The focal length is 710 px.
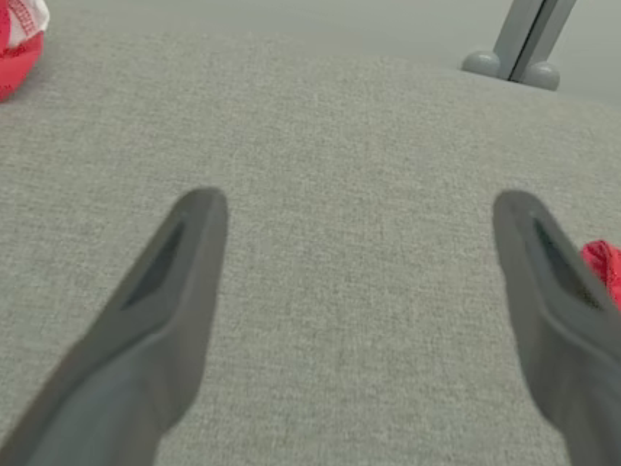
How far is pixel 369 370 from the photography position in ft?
0.830

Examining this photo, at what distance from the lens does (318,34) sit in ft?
2.415

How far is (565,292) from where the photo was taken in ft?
0.269

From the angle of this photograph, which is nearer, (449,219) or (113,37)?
(449,219)

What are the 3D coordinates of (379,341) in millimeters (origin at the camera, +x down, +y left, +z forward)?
(40, -26, 263)

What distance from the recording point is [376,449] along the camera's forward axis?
234 millimetres

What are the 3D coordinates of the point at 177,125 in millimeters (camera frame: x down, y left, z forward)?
(-50, 61, 337)

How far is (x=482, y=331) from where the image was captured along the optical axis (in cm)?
27.3

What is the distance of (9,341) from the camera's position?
0.790 feet

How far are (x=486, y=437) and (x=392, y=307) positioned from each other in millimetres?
59

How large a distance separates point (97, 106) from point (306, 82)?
4.48 inches

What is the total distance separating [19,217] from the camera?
0.910ft

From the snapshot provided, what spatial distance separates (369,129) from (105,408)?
0.303m

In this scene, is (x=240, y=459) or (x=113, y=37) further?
(x=113, y=37)

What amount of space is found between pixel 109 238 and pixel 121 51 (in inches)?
5.63

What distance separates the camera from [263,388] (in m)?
0.243

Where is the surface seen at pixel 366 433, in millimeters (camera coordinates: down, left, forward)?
(65, -19, 237)

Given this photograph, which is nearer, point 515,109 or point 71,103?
point 71,103

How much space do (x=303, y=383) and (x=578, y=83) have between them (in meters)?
0.627

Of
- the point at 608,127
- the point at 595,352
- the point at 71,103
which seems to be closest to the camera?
the point at 595,352

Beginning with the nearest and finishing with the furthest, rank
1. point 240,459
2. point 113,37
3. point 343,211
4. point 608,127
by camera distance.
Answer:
1. point 240,459
2. point 343,211
3. point 113,37
4. point 608,127

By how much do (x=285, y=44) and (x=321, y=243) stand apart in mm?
173

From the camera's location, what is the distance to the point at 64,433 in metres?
0.070
